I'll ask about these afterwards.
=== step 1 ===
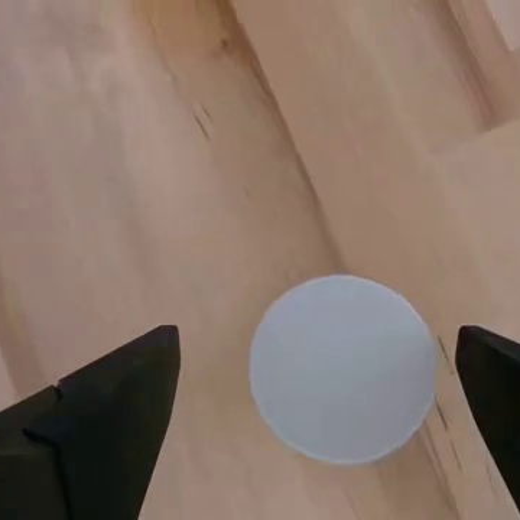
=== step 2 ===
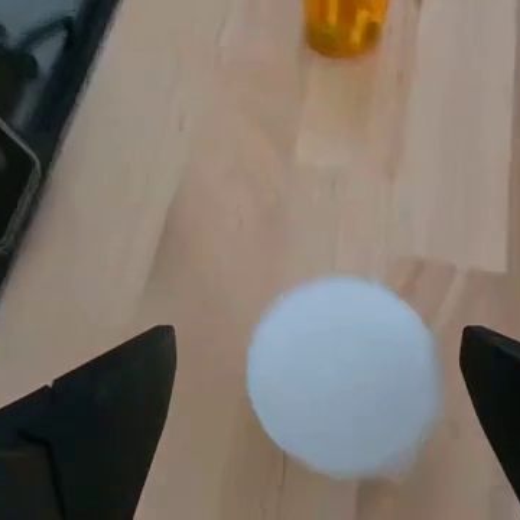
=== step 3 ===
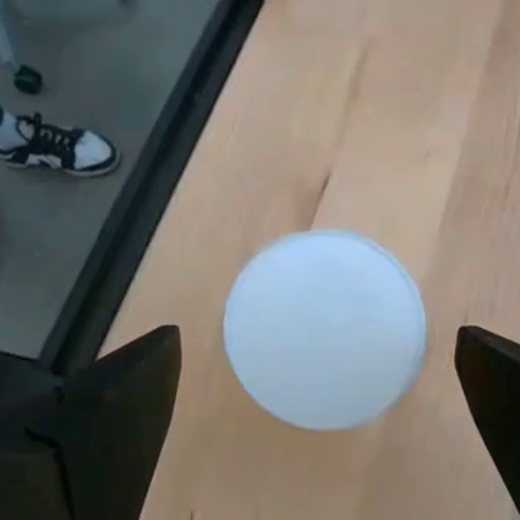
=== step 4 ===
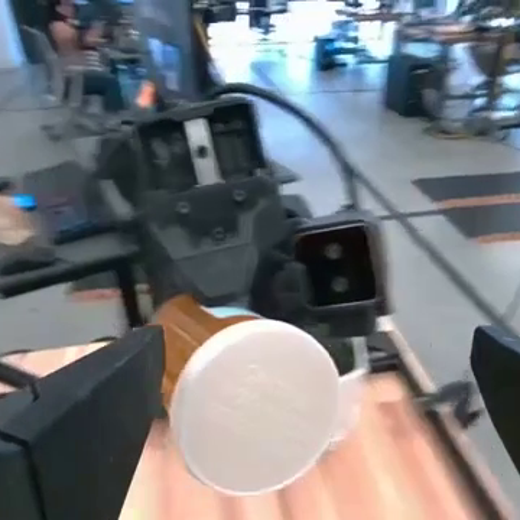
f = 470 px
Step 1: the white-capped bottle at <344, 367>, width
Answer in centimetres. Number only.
4.4
